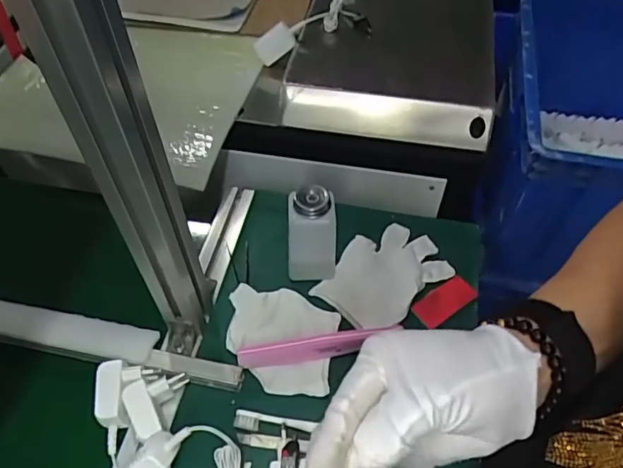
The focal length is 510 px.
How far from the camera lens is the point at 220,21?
31.87 inches

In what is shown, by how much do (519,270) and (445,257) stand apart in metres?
0.24

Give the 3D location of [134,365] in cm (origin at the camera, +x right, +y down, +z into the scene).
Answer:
(-17.9, 13.3, 51.3)

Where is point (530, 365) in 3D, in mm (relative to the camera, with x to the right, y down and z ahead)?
(110, 66, 256)

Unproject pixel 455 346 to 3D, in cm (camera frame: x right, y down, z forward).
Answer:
(7.5, 5.8, 26.2)

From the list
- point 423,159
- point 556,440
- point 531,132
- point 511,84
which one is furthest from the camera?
point 511,84

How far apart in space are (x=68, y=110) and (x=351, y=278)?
0.37 metres

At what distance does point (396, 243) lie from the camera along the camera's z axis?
0.63m

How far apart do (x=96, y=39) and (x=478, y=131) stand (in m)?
0.53

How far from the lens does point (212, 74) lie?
0.80 meters

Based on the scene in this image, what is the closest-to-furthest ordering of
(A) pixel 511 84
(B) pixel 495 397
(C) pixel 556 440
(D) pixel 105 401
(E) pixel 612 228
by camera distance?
(B) pixel 495 397 < (C) pixel 556 440 < (E) pixel 612 228 < (D) pixel 105 401 < (A) pixel 511 84

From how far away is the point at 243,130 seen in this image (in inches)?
28.49

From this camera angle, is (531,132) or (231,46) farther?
(231,46)

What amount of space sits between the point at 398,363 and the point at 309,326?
1.031 feet

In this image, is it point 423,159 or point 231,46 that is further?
point 231,46

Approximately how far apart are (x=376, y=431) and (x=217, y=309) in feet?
1.23

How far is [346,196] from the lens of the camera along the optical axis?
814 mm

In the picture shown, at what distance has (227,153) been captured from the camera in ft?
2.52

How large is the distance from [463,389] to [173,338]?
0.39 metres

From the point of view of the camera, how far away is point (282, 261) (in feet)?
2.12

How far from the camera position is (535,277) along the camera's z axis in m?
0.81

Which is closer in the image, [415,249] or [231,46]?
[415,249]

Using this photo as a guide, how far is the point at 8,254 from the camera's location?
2.184 feet
